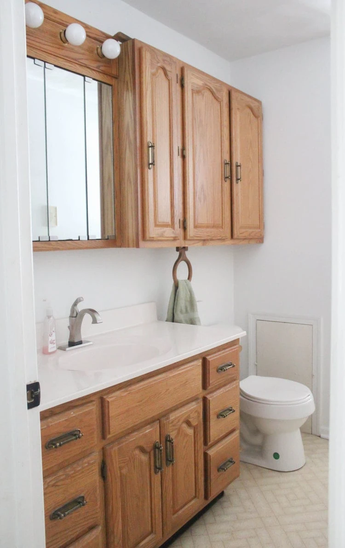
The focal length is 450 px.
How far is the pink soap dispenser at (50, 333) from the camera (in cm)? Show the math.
Edge pixels: (48, 305), (48, 354)
Real span: about 19.4 cm
Apparent span = 354 - 305 = 49 px
Distance from the camera = focal length * real span / apparent span = 450 * 19.4 / 49 = 178.2 cm
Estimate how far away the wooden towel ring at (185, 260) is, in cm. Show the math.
Edge pixels: (186, 247), (189, 282)
Real span: about 19.5 cm
Apparent span = sqrt((189 - 186)^2 + (282 - 247)^2) = 35 px
Distance from the camera = focal length * real span / apparent span = 450 * 19.5 / 35 = 250.7 cm
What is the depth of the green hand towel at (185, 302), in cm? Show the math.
Edge pixels: (183, 279), (183, 324)
Real span: about 23.9 cm
Apparent span = 324 - 279 = 45 px
Distance from the camera = focal length * real span / apparent span = 450 * 23.9 / 45 = 239.0 cm
